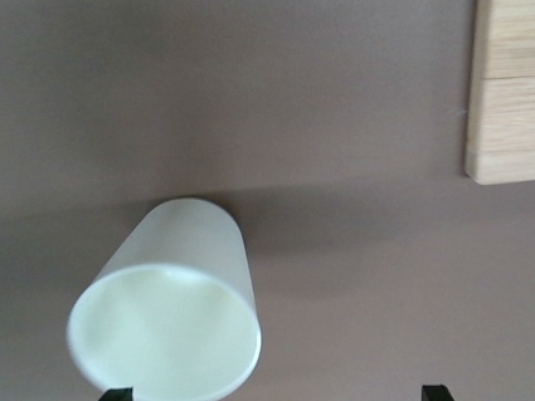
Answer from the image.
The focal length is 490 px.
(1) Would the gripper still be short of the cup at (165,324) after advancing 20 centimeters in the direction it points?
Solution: no
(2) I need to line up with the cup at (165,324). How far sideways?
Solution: 6.2 centimeters left
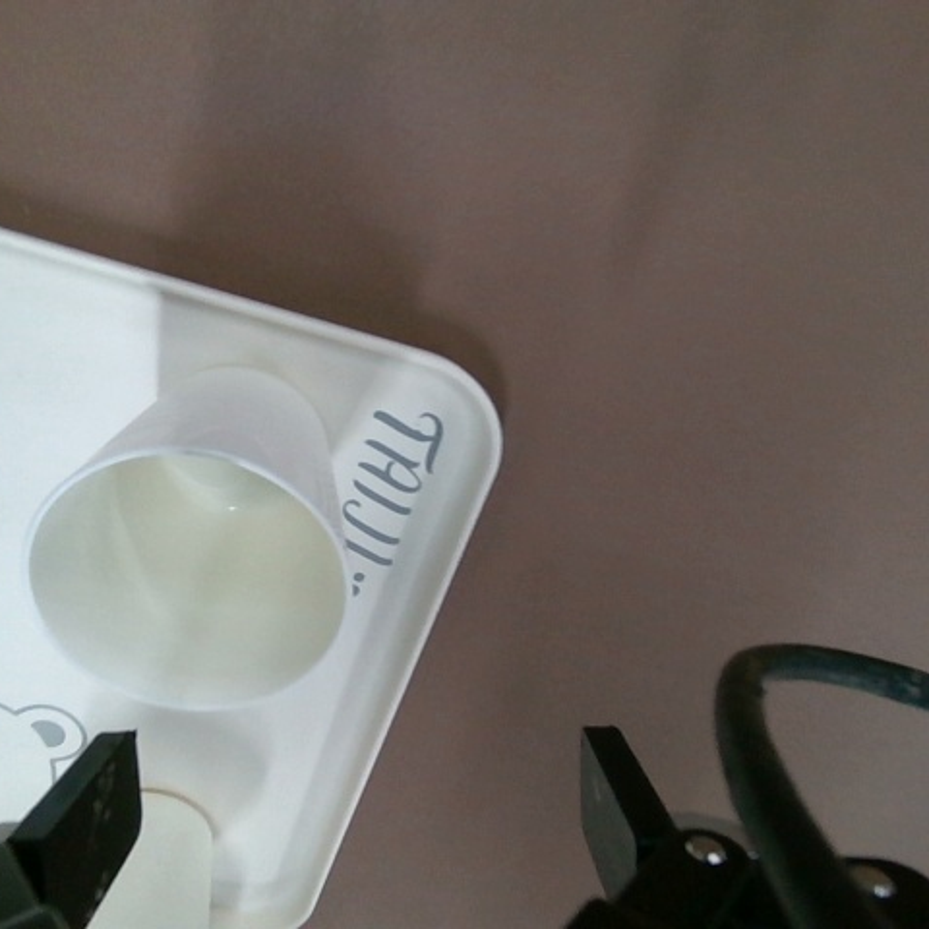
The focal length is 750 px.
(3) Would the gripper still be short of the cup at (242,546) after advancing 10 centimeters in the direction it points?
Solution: no
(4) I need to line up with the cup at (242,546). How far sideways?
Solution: 4.0 centimeters left
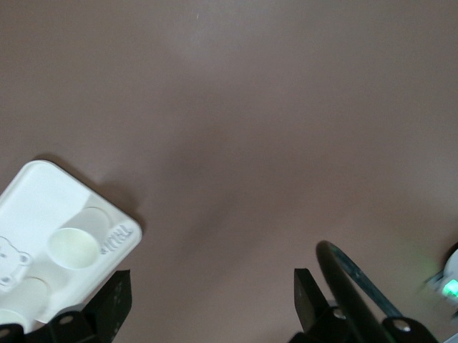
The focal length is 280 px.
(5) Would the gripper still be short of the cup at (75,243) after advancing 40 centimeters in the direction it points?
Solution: no
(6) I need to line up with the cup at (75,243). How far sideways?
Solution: 22.6 centimeters left
